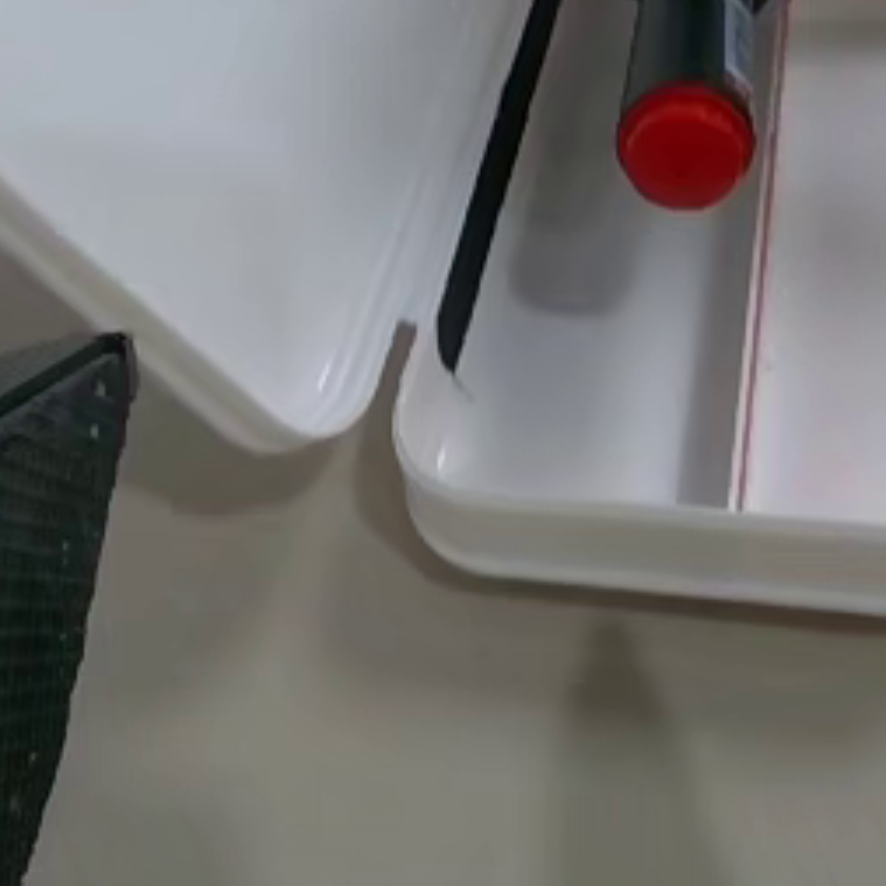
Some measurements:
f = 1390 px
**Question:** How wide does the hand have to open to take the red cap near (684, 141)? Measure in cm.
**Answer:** roughly 2.0cm

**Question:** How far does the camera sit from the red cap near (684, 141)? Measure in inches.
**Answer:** roughly 8.1in

